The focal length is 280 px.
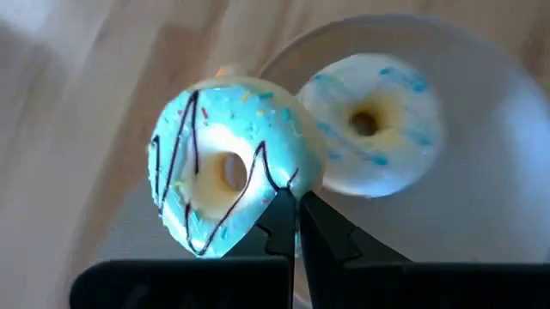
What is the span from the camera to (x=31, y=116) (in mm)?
197

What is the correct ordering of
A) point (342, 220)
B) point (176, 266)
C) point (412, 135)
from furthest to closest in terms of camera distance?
point (412, 135) → point (342, 220) → point (176, 266)

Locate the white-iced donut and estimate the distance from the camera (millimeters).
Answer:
[371,124], 158 millimeters

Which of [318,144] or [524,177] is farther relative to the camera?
[524,177]

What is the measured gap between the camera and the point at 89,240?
0.18m

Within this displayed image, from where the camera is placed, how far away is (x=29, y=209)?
185 mm

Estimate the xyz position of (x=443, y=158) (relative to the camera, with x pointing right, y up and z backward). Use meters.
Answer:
(0.104, -0.001, -0.173)

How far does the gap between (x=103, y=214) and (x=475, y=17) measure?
28.9cm

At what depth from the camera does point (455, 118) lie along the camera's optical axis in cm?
17.9

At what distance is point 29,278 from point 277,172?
189 millimetres

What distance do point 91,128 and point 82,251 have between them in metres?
0.08

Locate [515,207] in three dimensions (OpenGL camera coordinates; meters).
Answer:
(0.145, -0.030, -0.167)

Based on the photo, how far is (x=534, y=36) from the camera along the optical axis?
7.49 inches

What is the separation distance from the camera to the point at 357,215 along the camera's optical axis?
0.17 meters

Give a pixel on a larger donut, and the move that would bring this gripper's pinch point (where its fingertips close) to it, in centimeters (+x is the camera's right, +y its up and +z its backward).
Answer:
(225, 175), offset (-3.4, 1.1, -1.9)

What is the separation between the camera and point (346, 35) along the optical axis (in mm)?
194

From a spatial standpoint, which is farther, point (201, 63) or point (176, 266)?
point (201, 63)

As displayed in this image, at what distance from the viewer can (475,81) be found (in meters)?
0.18

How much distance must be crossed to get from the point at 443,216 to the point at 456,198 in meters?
0.01
